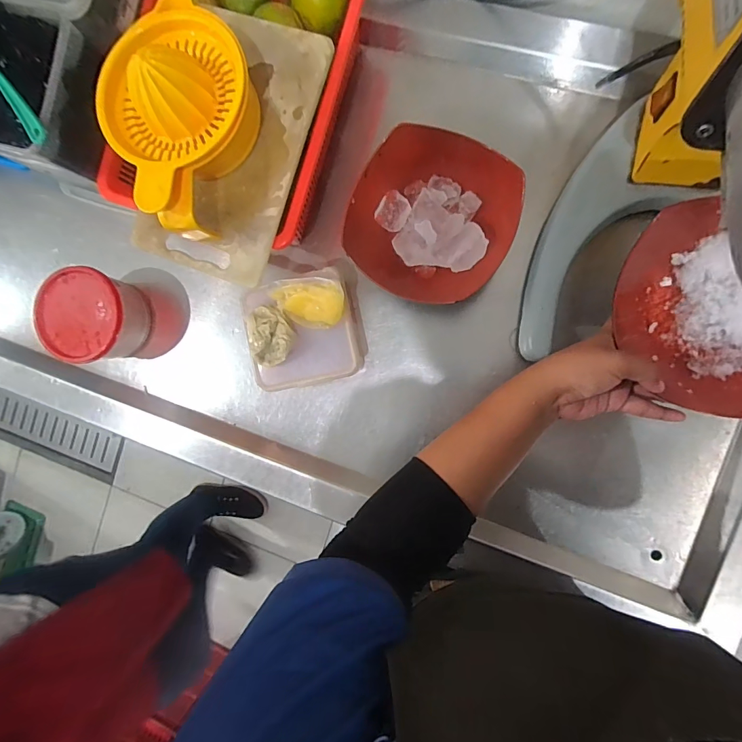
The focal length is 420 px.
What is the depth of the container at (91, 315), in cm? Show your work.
Edge pixels: (32, 316), (151, 317)
Actual size ~ 14.7 cm
Apparent size = sqrt((151 - 32)**2 + (317 - 316)**2) = 119 px
Distance from the camera = focal length * actual size / apparent size = 420 * 14.7 / 119 = 51.9 cm
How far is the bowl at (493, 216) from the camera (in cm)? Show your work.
Edge pixels: (473, 139), (394, 295)
Actual size ~ 19.2 cm
Apparent size = sqrt((473 - 394)**2 + (295 - 139)**2) = 175 px
Distance from the camera = focal length * actual size / apparent size = 420 * 19.2 / 175 = 46.1 cm
